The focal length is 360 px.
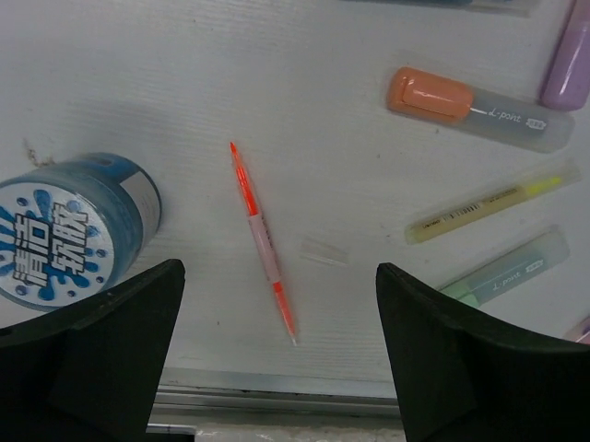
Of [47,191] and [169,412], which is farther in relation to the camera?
[169,412]

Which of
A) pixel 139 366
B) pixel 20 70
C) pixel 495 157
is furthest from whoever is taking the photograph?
pixel 495 157

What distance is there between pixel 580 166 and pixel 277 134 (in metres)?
0.203

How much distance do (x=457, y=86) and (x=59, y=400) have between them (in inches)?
8.76

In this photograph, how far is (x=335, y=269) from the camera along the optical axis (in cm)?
24.5

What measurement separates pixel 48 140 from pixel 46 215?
0.079 m

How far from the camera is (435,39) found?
20.4cm

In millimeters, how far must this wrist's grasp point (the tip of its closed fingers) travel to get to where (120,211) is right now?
76

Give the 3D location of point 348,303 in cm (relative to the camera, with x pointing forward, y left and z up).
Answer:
(25.5, -4.0, -5.4)

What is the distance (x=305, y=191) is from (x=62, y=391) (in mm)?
173

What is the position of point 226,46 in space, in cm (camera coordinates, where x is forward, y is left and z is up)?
(19.5, 3.5, 9.8)

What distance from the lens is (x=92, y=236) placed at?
0.152 metres

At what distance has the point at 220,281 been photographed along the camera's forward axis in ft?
0.788

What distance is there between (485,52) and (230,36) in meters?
0.148

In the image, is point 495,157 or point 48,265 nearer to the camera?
point 48,265

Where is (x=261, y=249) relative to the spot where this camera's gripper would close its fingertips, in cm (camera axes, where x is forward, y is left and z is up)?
(8.4, 1.4, 0.2)

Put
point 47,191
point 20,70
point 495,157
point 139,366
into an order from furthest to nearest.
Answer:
point 495,157, point 20,70, point 47,191, point 139,366

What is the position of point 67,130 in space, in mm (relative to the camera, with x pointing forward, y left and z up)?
(201, 126, 54)

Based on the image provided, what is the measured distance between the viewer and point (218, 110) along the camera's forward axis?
8.10 inches

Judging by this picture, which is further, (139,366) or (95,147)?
(95,147)

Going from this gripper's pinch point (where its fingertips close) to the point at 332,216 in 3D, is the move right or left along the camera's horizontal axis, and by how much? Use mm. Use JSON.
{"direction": "right", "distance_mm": 32}

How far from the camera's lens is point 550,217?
249 mm

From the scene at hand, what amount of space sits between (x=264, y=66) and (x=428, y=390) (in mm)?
178

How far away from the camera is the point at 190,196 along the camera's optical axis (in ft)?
0.723

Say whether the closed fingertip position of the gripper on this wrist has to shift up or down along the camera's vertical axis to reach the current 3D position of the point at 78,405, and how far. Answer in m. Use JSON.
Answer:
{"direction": "down", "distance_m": 0.022}

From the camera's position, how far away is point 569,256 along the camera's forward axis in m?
0.259

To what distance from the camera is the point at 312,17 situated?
0.195 m
